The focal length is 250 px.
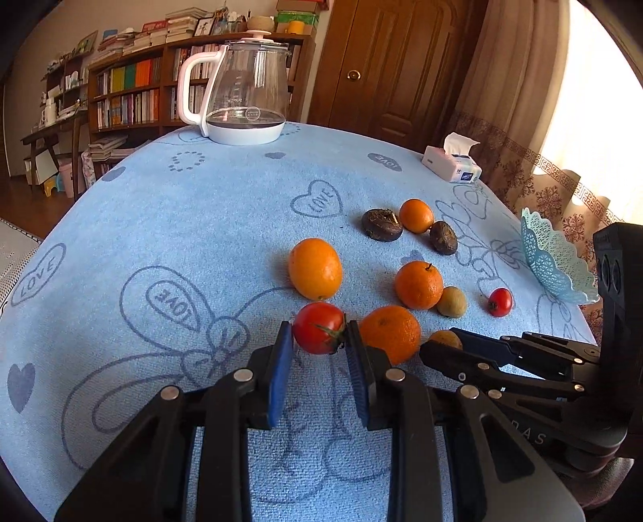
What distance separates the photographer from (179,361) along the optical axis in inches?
4.54

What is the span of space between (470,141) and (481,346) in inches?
20.34

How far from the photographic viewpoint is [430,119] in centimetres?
117.1

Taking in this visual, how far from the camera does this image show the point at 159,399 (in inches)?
2.32

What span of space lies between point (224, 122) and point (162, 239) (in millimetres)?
255

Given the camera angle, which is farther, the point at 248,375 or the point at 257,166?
the point at 257,166

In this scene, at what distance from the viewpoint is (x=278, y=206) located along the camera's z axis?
0.25 m

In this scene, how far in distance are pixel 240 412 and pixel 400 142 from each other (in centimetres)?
154.5

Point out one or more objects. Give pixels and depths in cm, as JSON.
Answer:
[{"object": "big orange", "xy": [316, 268], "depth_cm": 15.7}, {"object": "red tomato", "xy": [320, 327], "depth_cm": 11.1}, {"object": "table", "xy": [201, 225], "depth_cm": 20.0}]

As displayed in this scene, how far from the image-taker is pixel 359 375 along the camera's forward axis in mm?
82

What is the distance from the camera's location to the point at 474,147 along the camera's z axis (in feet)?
2.92

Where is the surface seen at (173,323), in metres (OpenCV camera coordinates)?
(-0.090, 0.036, 0.131)

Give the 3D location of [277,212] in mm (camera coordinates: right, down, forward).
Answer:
(-41, -52, 239)

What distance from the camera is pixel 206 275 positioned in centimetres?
16.6

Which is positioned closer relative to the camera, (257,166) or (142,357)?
(142,357)

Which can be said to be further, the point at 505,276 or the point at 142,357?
the point at 505,276

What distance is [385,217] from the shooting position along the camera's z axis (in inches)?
9.28

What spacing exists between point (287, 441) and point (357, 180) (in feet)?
1.03
